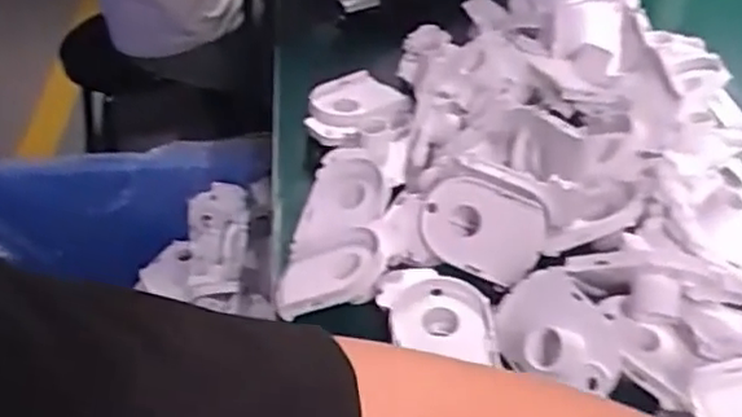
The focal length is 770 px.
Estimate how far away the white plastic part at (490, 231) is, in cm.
55.5
